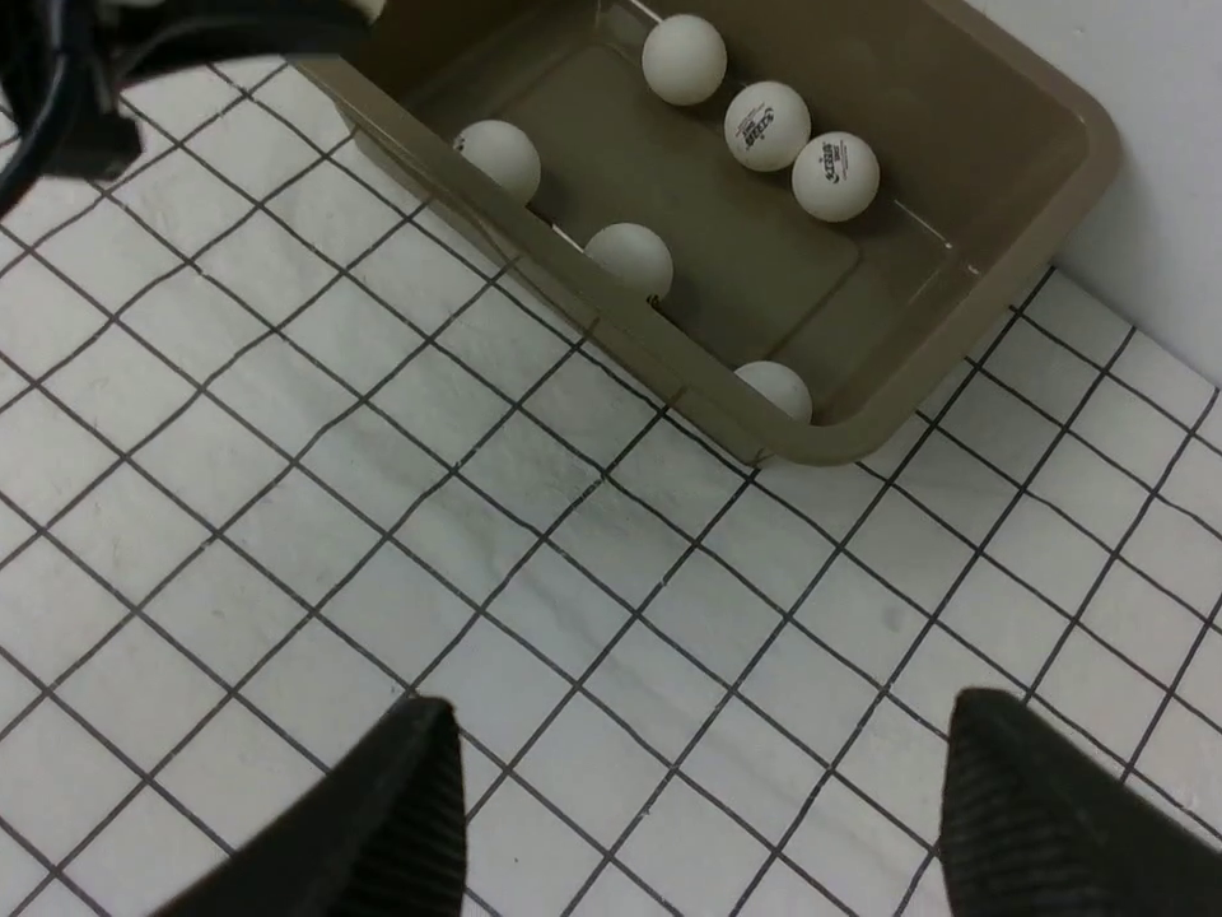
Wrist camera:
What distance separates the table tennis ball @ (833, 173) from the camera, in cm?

52.9 cm

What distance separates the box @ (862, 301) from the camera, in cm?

53.9 cm

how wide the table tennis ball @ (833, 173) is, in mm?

39 mm

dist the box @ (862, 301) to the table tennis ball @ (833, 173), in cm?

6.0 cm

